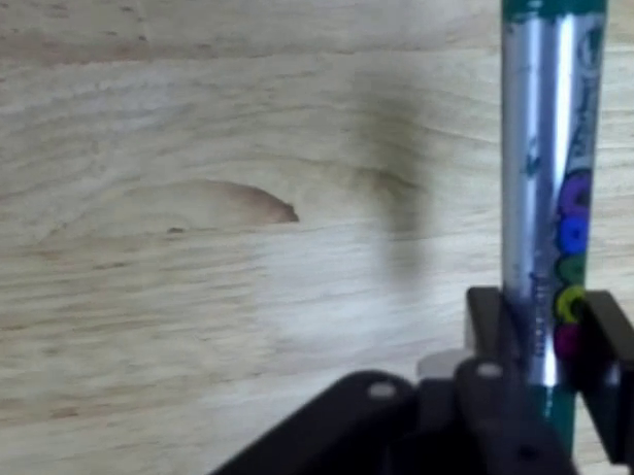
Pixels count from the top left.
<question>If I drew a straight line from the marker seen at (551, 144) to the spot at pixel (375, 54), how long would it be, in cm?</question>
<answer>I'd say 9.6 cm.</answer>
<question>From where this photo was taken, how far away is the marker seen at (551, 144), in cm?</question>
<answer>14.6 cm from the camera.</answer>
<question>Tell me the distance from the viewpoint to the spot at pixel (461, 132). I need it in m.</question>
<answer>The spot at pixel (461, 132) sits about 0.237 m away.</answer>
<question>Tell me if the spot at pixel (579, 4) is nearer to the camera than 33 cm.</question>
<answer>Yes.</answer>
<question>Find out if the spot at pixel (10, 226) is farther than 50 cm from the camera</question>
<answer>No.</answer>
